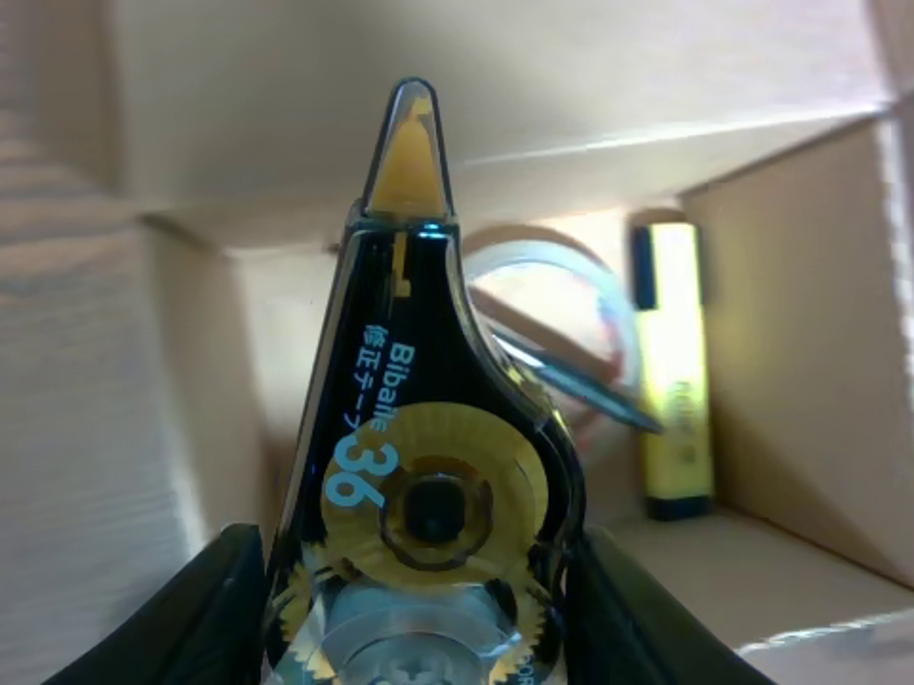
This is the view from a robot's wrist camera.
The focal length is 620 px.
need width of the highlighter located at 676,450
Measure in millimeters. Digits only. 25
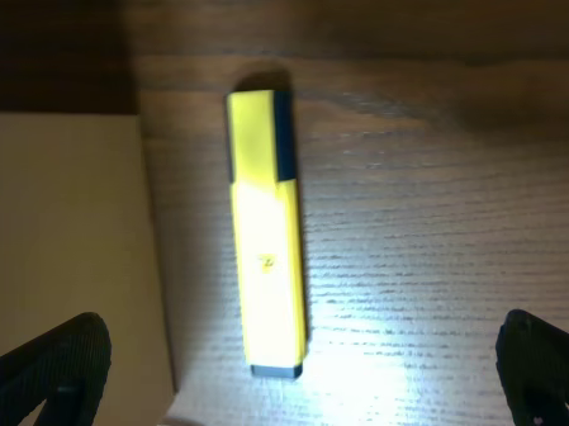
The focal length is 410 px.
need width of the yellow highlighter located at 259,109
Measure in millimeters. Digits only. 24
